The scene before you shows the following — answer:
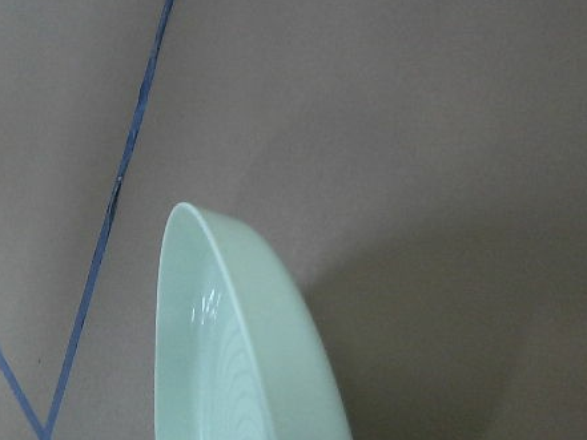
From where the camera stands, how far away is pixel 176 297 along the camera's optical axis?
26.4 cm

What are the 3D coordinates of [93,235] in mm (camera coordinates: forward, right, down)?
(384, -124, 10)

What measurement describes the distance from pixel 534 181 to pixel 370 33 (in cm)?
9.0

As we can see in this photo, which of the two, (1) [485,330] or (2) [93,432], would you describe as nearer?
(1) [485,330]

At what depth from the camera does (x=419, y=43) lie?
225 mm

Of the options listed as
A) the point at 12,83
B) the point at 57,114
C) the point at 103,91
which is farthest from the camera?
the point at 12,83

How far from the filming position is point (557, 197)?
0.186 m

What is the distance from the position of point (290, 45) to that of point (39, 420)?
0.999 feet

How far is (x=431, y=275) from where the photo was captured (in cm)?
21.4

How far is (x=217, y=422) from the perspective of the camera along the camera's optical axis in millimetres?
257

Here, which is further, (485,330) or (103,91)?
(103,91)

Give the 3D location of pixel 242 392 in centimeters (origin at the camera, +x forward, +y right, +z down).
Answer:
(23.1, -1.9, 6.5)

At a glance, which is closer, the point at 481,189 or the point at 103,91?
the point at 481,189

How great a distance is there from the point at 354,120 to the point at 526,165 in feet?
0.241

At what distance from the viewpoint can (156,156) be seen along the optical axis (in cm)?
34.2

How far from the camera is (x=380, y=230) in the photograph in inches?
9.10

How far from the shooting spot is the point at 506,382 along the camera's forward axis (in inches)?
7.56

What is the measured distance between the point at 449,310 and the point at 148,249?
7.31 inches

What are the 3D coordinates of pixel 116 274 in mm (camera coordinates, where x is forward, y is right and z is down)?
(360, -103, 32)

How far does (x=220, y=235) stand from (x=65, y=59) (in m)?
0.322

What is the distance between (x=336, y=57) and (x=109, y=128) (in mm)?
185

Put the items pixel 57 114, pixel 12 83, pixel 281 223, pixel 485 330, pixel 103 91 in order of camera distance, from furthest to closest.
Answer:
pixel 12 83 → pixel 57 114 → pixel 103 91 → pixel 281 223 → pixel 485 330

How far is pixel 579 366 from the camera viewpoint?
177mm
